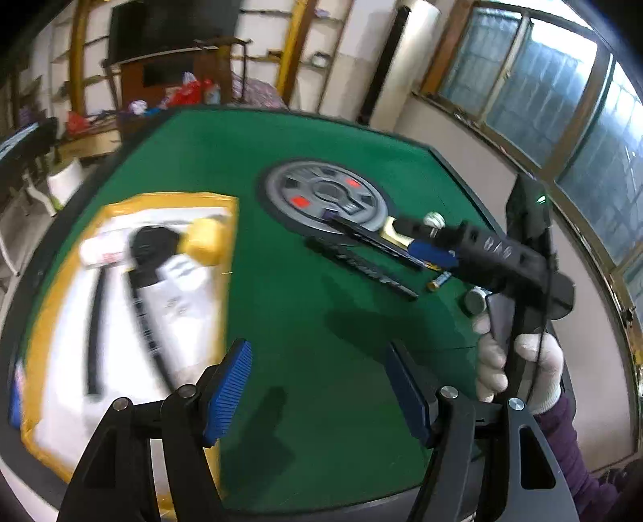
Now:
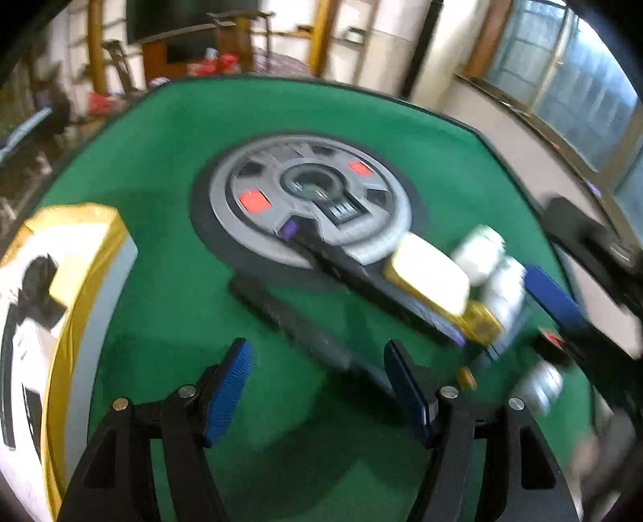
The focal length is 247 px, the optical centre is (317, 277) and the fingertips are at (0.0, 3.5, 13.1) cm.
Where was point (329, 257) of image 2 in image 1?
[355, 229]
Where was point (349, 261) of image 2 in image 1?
[365, 231]
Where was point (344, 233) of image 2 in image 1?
[355, 218]
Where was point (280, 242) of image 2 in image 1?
[323, 222]
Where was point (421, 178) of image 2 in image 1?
[392, 187]
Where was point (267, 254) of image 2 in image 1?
[319, 228]
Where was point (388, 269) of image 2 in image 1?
[381, 233]
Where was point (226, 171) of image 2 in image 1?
[275, 184]
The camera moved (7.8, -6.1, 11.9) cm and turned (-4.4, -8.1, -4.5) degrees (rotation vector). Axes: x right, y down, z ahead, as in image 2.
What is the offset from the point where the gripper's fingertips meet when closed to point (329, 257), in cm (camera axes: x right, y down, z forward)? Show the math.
Match in image 1: (355, 229)
Lens distortion: small
With the camera's turn undone = (355, 229) rotated by (4.4, 8.1, 4.5) degrees = (397, 212)
Disparity in x = 397 − 329 = 68 px
Pixels from centre = 397 − 317 = 80 px
Depth = (focal length × move right − pixels from centre × move ahead) / disparity = (247 × 7.8 − 80 × 11.9) / 68 = (1926.6 − 952) / 68 = 974.6 / 68 = 14.3 cm
Right of the camera = (x − centre x) × depth / focal length = (329 − 317) × 14.3 / 247 = 0.7 cm
Down from the camera = (y − centre y) × depth / focal length = (257 − 277) × 14.3 / 247 = -1.2 cm
Offset = (right, down, depth) − fingertips = (0.7, -1.2, 14.3) − (0.0, 3.5, 13.1) = (0.7, -4.7, 1.2) cm
Between the fingers? no
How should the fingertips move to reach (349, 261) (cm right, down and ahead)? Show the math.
Match in image 1: (365, 231)
Lens distortion: small
With the camera's turn undone = (365, 231) rotated by (4.4, 8.1, 4.5) degrees = (408, 214)
Disparity in x = 408 − 349 = 59 px
Pixels from centre = 408 − 317 = 91 px
Depth = (focal length × move right − pixels from centre × move ahead) / disparity = (247 × 7.8 − 91 × 11.9) / 59 = (1926.6 − 1082.9) / 59 = 843.7 / 59 = 14.3 cm
Right of the camera = (x − centre x) × depth / focal length = (349 − 317) × 14.3 / 247 = 1.9 cm
Down from the camera = (y − centre y) × depth / focal length = (261 − 277) × 14.3 / 247 = -0.9 cm
Offset = (right, down, depth) − fingertips = (1.9, -0.9, 14.3) − (0.0, 3.5, 13.1) = (1.9, -4.4, 1.2) cm
Between the fingers? no
